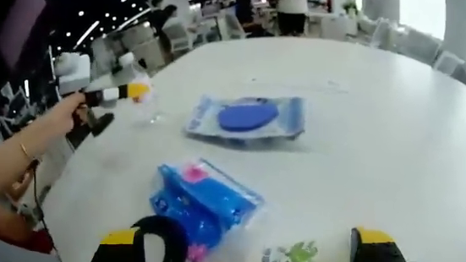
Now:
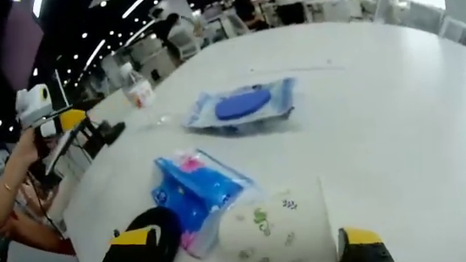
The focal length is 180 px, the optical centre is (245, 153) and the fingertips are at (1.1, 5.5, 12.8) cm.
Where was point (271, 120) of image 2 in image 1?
[278, 138]
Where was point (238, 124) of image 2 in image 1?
[246, 138]
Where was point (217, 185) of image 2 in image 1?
[226, 200]
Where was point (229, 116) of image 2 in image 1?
[235, 127]
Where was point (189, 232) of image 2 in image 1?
[196, 245]
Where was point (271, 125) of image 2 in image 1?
[278, 143]
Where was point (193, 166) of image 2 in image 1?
[198, 177]
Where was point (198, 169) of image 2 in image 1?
[203, 180]
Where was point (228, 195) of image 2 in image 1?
[237, 210]
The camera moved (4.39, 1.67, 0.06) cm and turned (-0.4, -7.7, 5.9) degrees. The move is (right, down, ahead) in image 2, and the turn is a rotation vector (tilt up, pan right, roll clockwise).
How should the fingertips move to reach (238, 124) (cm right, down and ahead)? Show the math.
Same point in image 1: (246, 138)
Lens distortion: small
With the camera's turn undone = (246, 138) rotated by (0.4, 7.7, -5.9) degrees = (269, 135)
Parallax in x = 269 − 238 = 31 px
Pixels from centre = 269 − 245 = 24 px
Depth = (focal length × move right − pixels from centre × move ahead) ÷ parallax = (180 × 4.39 − 24 × 0.06) ÷ 31 = (790.2 − 1.44) ÷ 31 = 788.76 ÷ 31 = 25.4 cm
Right of the camera = (x − centre x) × depth ÷ focal length = (238 − 245) × 25.4 ÷ 180 = -1.0 cm
Down from the camera = (y − centre y) × depth ÷ focal length = (124 − 153) × 25.4 ÷ 180 = -4.1 cm
Offset = (right, down, depth) − fingertips = (-1.0, -4.1, 25.4) − (1.1, 5.5, 12.8) = (-2.1, -9.6, 12.6) cm
Between the fingers? no
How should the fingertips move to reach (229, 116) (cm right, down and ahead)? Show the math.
Same point in image 1: (235, 127)
Lens distortion: small
With the camera's turn undone = (235, 127) rotated by (0.4, 7.7, -5.9) degrees = (256, 126)
Parallax in x = 256 − 229 = 27 px
Pixels from centre = 256 − 245 = 11 px
Depth = (focal length × move right − pixels from centre × move ahead) ÷ parallax = (180 × 4.39 − 11 × 0.06) ÷ 27 = (790.2 − 0.66) ÷ 27 = 789.54 ÷ 27 = 29.2 cm
Right of the camera = (x − centre x) × depth ÷ focal length = (229 − 245) × 29.2 ÷ 180 = -2.6 cm
Down from the camera = (y − centre y) × depth ÷ focal length = (116 − 153) × 29.2 ÷ 180 = -6.0 cm
Offset = (right, down, depth) − fingertips = (-2.6, -6.0, 29.2) − (1.1, 5.5, 12.8) = (-3.7, -11.5, 16.4) cm
Between the fingers? no
